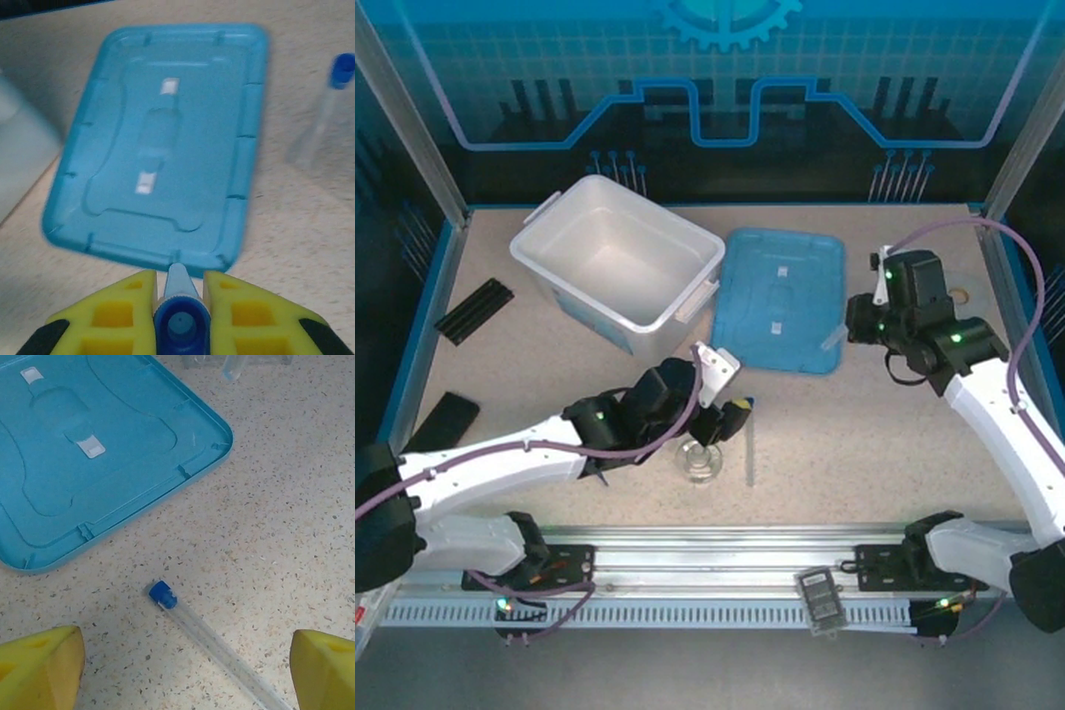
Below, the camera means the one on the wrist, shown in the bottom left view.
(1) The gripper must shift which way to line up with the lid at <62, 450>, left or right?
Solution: left
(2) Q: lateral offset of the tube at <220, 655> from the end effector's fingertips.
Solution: right by 2.5 cm
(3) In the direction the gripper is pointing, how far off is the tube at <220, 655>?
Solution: around 10.3 cm
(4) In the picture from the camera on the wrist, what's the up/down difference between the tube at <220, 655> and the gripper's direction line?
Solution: down by 11.9 cm
